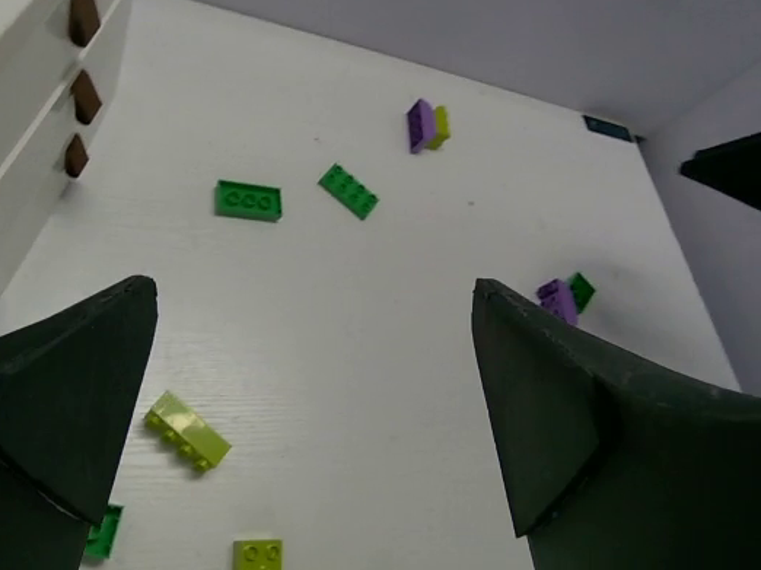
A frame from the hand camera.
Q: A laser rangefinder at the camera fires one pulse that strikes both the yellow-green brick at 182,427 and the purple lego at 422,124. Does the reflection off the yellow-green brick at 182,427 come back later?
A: No
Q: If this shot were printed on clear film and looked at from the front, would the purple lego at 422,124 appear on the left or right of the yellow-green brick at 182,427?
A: Right
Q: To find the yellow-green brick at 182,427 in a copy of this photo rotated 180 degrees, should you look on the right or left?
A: Right
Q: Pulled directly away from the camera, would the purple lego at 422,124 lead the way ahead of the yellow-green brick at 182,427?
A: Yes
